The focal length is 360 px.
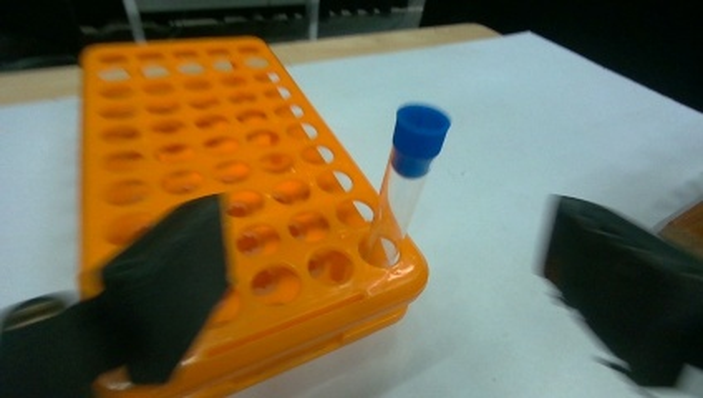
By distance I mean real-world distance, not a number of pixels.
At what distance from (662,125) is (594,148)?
123 millimetres

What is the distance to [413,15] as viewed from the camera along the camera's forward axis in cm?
246.1

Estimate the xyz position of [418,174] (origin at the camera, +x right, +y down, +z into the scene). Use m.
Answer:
(0.022, -0.008, 0.117)

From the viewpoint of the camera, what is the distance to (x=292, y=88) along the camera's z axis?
0.240 m

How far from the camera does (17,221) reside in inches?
7.66

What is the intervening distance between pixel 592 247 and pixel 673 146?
395 mm

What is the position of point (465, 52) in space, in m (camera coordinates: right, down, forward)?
(0.145, -0.188, 0.458)

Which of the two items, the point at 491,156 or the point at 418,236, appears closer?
the point at 418,236

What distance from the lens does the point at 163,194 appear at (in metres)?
0.158

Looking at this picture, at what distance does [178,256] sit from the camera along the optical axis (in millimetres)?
64

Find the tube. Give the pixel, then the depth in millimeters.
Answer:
(407, 188), 122 millimeters

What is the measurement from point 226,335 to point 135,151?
110 mm

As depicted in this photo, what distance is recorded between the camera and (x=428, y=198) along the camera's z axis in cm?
25.1

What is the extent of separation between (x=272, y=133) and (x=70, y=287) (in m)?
0.125

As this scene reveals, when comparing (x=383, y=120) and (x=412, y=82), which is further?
(x=412, y=82)

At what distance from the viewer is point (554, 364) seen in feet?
0.578

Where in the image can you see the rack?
(216, 191)

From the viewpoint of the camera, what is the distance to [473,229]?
0.772ft

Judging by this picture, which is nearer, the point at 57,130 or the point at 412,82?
the point at 57,130
